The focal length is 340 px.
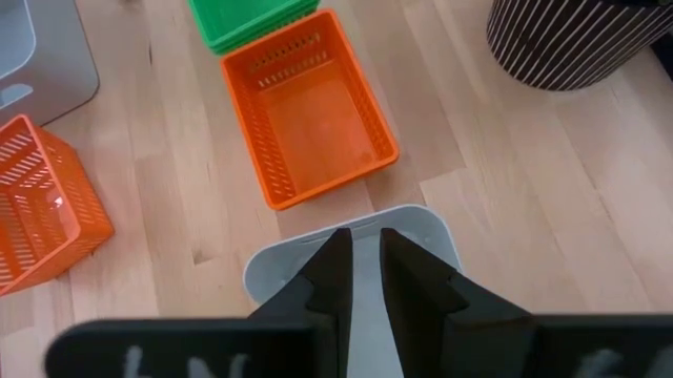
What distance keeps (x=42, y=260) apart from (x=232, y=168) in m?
0.181

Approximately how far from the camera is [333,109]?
33.4cm

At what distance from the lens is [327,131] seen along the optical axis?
13.02 inches

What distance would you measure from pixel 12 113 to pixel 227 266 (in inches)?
11.39

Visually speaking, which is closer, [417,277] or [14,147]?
[417,277]

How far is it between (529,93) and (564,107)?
0.103ft

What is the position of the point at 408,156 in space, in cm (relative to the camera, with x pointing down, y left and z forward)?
(-3.1, -6.5, 31.6)

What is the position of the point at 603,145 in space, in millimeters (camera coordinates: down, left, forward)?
(-39, -229, 290)

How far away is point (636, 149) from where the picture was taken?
28.5cm

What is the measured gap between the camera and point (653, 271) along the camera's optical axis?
0.879 ft

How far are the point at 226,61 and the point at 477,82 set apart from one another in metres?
0.230

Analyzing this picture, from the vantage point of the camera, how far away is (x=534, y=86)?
308 millimetres

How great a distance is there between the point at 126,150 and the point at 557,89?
1.422 ft

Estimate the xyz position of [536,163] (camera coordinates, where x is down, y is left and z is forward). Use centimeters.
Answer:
(-2.4, -17.5, 29.7)

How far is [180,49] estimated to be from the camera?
37.8cm

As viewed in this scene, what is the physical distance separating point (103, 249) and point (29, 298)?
9.4 cm

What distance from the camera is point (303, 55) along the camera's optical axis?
12.90 inches

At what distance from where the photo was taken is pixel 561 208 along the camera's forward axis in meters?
0.287

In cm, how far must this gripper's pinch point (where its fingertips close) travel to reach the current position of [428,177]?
21.5

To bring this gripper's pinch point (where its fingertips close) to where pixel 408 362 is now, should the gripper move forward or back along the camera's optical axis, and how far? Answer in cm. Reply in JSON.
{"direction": "back", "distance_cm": 3.1}

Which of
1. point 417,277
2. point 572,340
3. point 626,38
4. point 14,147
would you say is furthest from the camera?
point 14,147

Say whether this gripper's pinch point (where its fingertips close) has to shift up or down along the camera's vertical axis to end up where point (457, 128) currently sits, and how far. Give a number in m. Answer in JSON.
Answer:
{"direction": "up", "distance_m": 0.075}

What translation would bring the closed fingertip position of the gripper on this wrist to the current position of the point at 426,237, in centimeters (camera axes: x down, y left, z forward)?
(1.8, -5.8, 15.3)

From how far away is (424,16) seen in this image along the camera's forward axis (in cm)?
33.1

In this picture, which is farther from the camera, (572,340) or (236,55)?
(236,55)

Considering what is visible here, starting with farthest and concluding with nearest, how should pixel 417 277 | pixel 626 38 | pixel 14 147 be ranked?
pixel 14 147
pixel 626 38
pixel 417 277

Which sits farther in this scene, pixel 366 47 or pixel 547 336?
pixel 366 47
